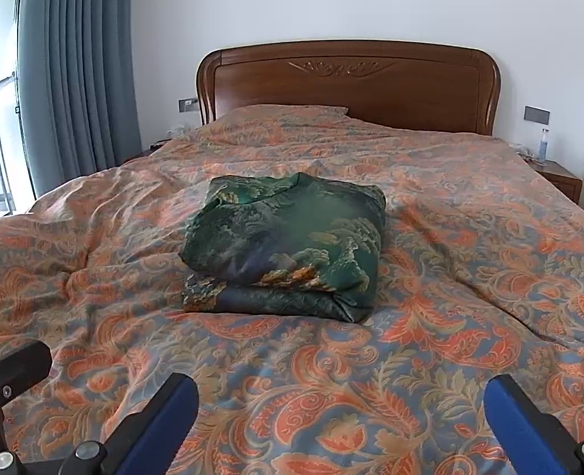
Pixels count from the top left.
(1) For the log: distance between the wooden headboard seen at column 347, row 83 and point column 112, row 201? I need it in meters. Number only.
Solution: 1.49
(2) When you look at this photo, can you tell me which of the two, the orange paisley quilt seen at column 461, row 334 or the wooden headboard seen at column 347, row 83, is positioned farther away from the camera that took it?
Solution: wooden headboard
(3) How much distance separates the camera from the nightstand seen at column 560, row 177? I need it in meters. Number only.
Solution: 1.54
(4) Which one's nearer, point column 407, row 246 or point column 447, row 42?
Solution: point column 407, row 246
